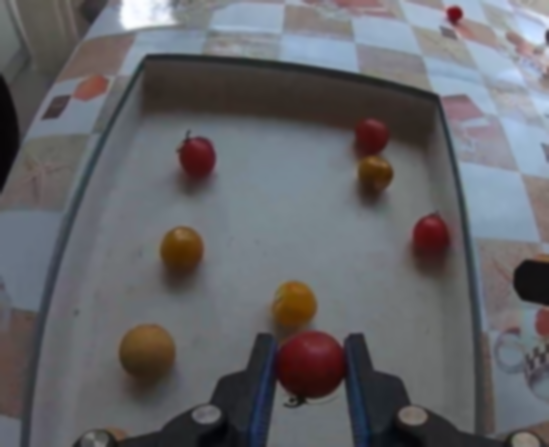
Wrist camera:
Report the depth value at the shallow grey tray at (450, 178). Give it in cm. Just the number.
20.6

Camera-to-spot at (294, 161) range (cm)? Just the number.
23.2

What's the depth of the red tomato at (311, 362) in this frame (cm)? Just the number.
10.5

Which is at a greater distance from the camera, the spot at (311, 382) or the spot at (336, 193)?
spot at (336, 193)

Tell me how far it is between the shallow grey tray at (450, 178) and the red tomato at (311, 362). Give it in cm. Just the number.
15.5

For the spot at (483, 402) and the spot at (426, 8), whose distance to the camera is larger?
spot at (426, 8)

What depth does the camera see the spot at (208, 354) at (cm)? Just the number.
17.4

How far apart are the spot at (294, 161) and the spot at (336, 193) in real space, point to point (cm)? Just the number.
3.4

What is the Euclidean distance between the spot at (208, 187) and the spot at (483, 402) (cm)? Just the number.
19.1

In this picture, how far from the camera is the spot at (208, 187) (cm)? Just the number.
21.9

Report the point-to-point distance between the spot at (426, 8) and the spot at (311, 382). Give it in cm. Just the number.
44.2

